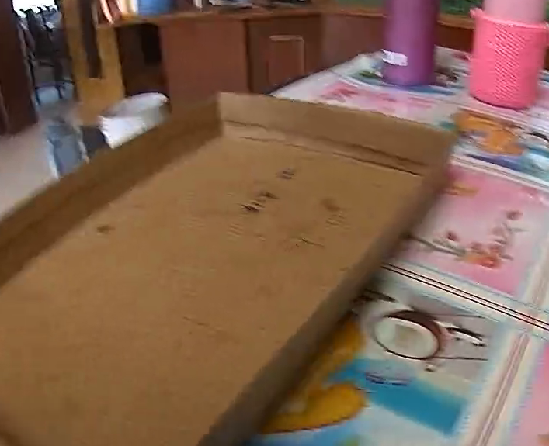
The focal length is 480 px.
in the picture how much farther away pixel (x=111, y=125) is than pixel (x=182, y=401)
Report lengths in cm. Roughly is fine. approx. 173 cm
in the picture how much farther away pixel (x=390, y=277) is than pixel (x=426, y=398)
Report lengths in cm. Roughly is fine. approx. 7 cm
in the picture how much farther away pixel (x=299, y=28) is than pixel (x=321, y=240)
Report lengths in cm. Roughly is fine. approx. 123 cm
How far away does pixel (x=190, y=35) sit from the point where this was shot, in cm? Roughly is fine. approx. 160 cm
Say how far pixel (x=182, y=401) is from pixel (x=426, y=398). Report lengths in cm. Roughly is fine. approx. 10 cm
